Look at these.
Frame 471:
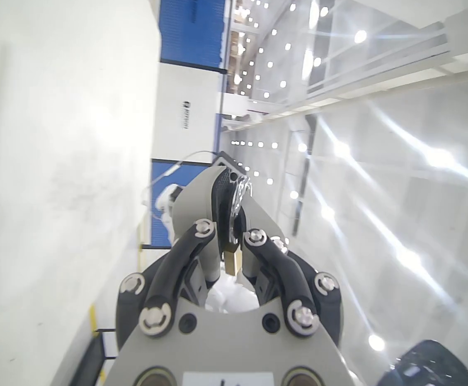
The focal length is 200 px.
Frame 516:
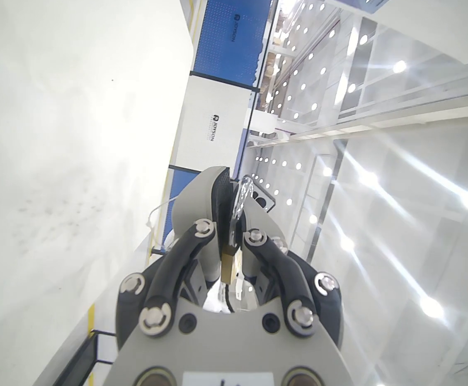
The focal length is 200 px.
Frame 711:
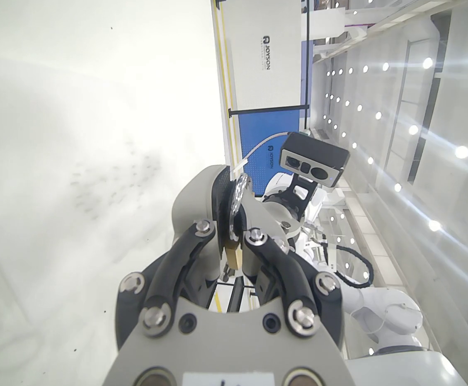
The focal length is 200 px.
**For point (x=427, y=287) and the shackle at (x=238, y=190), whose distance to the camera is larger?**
point (x=427, y=287)

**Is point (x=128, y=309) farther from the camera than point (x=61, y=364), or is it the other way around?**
point (x=61, y=364)

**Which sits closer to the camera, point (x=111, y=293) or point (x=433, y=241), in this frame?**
point (x=111, y=293)

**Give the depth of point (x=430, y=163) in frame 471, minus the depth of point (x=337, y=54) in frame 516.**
-1.44m

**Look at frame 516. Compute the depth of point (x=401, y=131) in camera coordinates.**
3.49m

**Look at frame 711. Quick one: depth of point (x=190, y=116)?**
0.41m

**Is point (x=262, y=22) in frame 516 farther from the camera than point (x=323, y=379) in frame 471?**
yep

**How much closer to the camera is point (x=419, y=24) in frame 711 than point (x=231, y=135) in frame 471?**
4.17m

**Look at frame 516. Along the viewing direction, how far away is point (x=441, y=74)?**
2.66m

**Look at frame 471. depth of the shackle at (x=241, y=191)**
0.12m

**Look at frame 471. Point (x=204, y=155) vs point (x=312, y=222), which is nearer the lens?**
point (x=204, y=155)

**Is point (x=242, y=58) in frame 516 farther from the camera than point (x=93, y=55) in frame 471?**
yep

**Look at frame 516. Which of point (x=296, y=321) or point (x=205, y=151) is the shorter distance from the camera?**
point (x=296, y=321)

